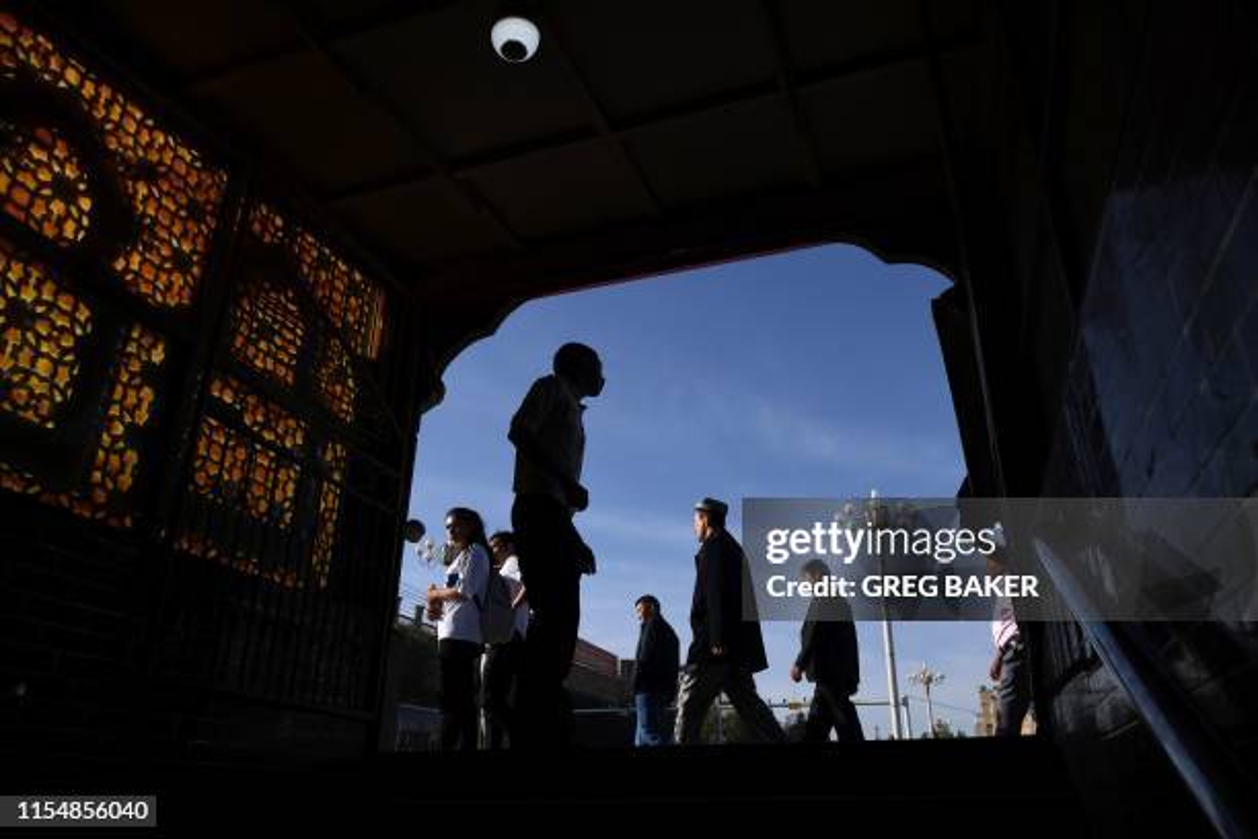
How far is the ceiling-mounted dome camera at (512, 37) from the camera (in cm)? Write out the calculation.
Opposite edges: (489, 37), (541, 37)
Actual size ≈ 25.6 cm
Size in the image = 541 - 489 = 52 px
Focal length ≈ 820 px
Depth = focal length * actual size / size in the image = 820 * 25.6 / 52 = 403.7 cm
